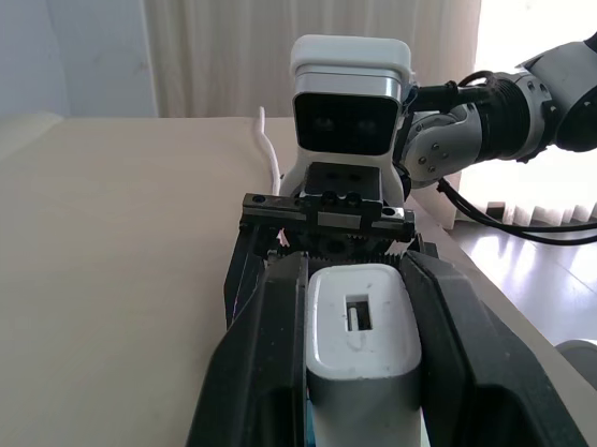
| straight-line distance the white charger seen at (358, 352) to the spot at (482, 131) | 10 inches. |
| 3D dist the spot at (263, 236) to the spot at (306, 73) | 3 inches. |
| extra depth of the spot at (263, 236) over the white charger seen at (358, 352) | 5 inches. |
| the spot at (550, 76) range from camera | 10 inches. |
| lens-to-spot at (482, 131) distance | 11 inches. |
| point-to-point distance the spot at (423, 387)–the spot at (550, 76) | 10 inches. |
